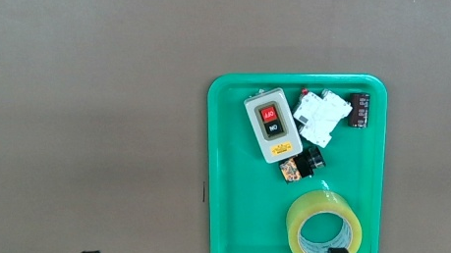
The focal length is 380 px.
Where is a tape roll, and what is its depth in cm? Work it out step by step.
Pixel: (317, 202)
Edge pixels: (289, 243), (354, 212)
Size in the image = √((354 − 289)² + (243 − 212)²) = 72 px
True size ≈ 10.7 cm
Distance = focal length × true size ÷ size in the image = 380 × 10.7 ÷ 72 = 56.5 cm
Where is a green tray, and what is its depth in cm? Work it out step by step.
Pixel: (252, 197)
Edge pixels: (209, 177), (382, 177)
Size in the image = 382 − 209 = 173 px
True size ≈ 26.5 cm
Distance = focal length × true size ÷ size in the image = 380 × 26.5 ÷ 173 = 58.2 cm
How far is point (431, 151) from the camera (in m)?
0.595
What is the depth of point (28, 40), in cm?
57.7
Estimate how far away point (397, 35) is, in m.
0.565
